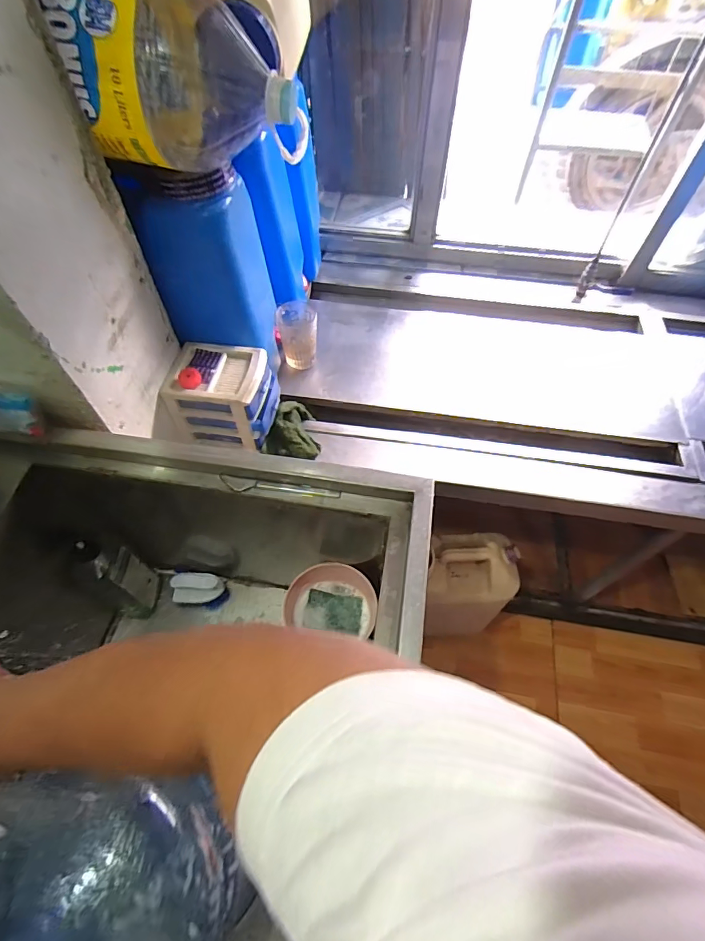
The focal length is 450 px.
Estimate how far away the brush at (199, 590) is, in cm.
89.1
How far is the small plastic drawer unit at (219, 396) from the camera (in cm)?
87.0
